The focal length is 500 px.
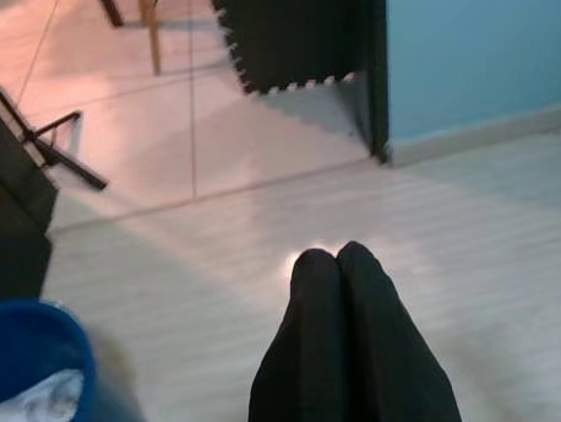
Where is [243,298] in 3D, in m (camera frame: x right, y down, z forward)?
(-0.069, 0.161, 0.940)

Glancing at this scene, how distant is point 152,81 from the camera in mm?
1445

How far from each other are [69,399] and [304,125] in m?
0.790

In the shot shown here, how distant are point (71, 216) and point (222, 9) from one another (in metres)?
0.564

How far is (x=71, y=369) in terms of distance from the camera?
73.0cm

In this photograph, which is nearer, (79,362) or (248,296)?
(79,362)

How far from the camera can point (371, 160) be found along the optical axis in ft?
3.668

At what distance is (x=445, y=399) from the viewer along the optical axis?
7.0 cm

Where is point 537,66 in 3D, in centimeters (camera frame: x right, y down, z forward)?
(51.0, -28.7, 96.1)

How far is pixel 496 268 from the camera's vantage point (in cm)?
89.8

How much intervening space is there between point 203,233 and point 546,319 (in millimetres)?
660

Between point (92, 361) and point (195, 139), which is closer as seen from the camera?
point (92, 361)

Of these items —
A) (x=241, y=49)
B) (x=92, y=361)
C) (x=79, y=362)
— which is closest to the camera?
(x=92, y=361)

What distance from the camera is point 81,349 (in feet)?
2.073

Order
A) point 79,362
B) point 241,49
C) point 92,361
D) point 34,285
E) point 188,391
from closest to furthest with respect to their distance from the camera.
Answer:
point 92,361 → point 79,362 → point 188,391 → point 34,285 → point 241,49

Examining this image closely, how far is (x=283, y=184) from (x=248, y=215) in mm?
110

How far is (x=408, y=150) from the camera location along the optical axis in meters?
1.065

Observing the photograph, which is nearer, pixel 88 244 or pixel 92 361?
pixel 92 361

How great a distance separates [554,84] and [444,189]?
0.315 meters

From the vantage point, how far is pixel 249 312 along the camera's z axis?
919 mm

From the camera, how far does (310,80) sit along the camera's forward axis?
129.6cm

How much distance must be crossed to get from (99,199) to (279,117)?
47.4 centimetres

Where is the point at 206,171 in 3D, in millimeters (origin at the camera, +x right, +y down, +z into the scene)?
(-172, -94, 1171)
